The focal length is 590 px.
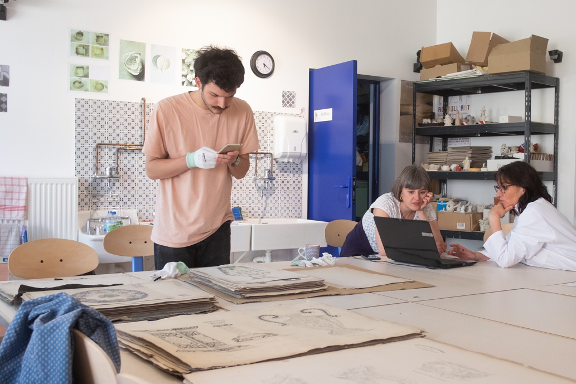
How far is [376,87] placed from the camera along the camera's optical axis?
607 cm

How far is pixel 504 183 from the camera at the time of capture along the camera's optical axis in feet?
9.65

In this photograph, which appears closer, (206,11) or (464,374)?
(464,374)

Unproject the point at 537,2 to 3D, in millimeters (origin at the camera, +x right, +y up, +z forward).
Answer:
(2330, 1771, 5335)

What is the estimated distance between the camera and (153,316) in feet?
5.13

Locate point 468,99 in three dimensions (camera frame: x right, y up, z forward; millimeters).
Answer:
(1876, 962, 5985)

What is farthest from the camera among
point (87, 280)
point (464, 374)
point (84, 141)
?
point (84, 141)

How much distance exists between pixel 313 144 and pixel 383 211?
7.95 ft

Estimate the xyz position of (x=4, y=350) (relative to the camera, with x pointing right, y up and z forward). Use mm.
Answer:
(-522, -295, 1143)

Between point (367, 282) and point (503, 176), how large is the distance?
1259 millimetres

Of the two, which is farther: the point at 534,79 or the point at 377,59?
the point at 377,59

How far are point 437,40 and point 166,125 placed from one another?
4.35 m

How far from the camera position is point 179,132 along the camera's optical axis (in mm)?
2732

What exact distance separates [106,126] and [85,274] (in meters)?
1.79

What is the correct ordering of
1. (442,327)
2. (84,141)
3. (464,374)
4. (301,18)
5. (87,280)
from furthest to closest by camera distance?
(301,18), (84,141), (87,280), (442,327), (464,374)

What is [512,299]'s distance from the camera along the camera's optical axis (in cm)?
186

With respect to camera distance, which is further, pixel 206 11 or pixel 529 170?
pixel 206 11

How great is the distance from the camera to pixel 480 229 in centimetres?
526

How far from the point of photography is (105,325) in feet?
3.49

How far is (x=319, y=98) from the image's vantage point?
5.42 meters

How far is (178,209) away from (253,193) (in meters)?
2.60

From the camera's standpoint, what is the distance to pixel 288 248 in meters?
4.98

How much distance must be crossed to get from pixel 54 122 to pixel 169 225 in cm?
223
